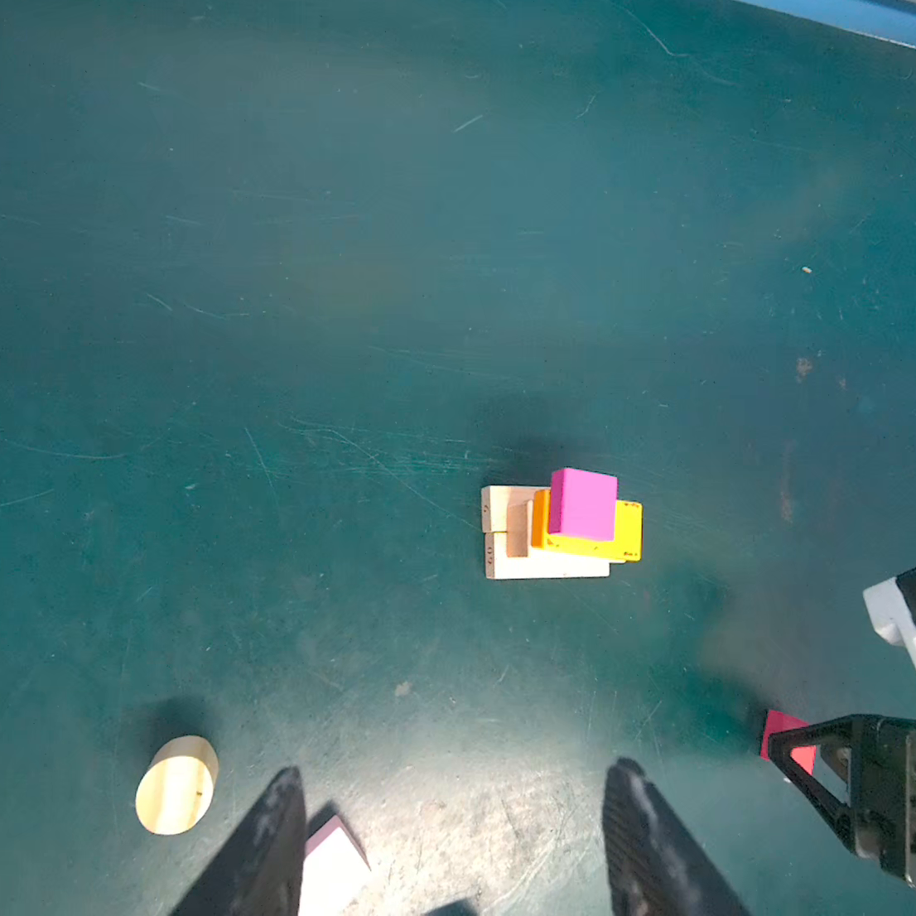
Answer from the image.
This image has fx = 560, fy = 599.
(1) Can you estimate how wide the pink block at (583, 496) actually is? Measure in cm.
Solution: Roughly 3.3 cm
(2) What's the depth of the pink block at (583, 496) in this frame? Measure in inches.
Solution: Roughly 10.6 in
